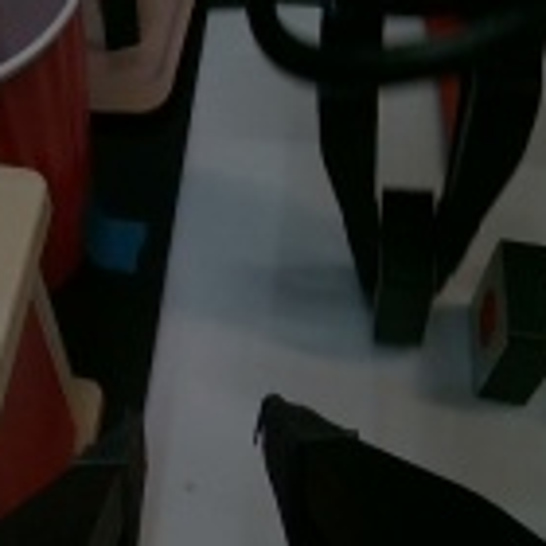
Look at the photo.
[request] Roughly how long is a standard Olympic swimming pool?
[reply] 50 metres
[request] Is the spot at pixel (x=212, y=142) nearer the camera than the spot at pixel (x=21, y=360), or is it the reverse?
[reply] the spot at pixel (x=21, y=360)
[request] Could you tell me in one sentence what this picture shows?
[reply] A dim, blurry view of a white tabletop where dark gripper fingers reach in from the top around a small dark block, with another dark block to the right, a red cup at the upper left and another gripper's jaws at the bottom.
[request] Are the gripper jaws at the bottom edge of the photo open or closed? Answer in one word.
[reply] Open
[request] Range to the red cup at (x=25, y=142)? No need to be exact. Spell it out.
[reply] two hundred four millimetres
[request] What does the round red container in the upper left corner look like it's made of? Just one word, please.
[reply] Plastic
[request] Please report the distance between the lens and the spot at pixel (x=169, y=21). No need to be exact. Spell it out.
[reply] three hundred fifty-three millimetres
[request] How far does the camera sit from the spot at pixel (x=325, y=103)? No need to be exact. Spell it out.
[reply] two hundred sixteen millimetres
